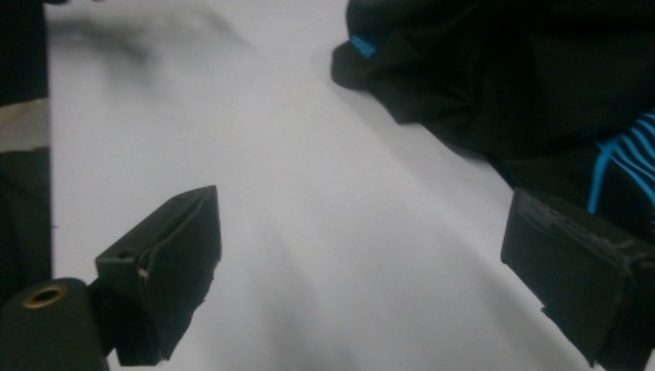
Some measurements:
Tell me the distance between the garment at pixel (512, 79) and the point at (376, 342).
about 15.3 cm

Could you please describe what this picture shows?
A black cloth item with blue markings lies on a pale surface, with two dark gripper fingers in the foreground.

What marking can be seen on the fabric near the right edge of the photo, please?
Bright blue curved stripes

How far away from the viewer does the garment at pixel (512, 79) sit?
about 18.2 cm

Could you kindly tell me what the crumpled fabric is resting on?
The fabric is resting on a plain, pale surface.

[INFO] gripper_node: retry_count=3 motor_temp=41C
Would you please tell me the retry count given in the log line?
3 retries

